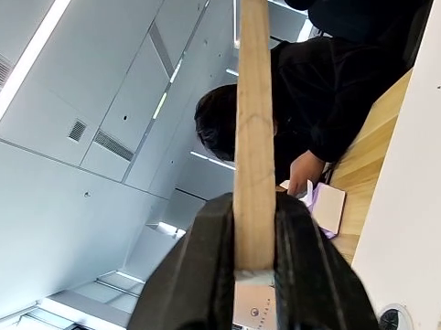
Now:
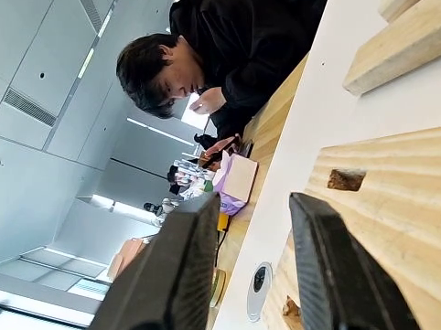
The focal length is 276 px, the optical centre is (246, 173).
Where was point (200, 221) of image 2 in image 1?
on the gripper
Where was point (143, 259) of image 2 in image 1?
on the gripper
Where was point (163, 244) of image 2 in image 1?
on the gripper
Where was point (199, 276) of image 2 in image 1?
on the gripper
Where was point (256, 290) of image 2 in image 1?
out of view
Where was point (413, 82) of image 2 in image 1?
out of view
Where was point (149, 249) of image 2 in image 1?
on the gripper
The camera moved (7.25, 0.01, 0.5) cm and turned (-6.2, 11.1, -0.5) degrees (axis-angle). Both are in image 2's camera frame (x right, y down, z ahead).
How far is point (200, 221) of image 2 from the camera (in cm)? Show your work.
In image 1: it moves with the camera, so can't triangulate
Depth by eye: about 7.5 cm
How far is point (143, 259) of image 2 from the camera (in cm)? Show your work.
In image 1: it moves with the camera, so can't triangulate
Depth by eye: about 6.3 cm
